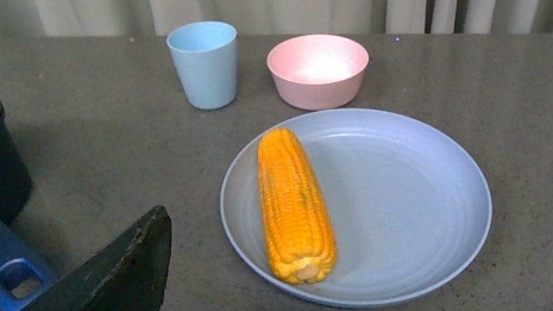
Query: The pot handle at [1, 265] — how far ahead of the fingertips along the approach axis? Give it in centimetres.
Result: 10.6 centimetres
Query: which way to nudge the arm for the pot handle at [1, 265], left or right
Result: Left
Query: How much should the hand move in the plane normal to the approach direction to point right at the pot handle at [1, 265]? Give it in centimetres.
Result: 18.9 centimetres to the left, then 13.5 centimetres down
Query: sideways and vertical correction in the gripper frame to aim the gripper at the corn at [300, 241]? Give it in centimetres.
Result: 2.7 centimetres to the left, then 17.6 centimetres down
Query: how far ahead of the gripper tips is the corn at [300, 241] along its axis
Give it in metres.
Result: 0.166 metres
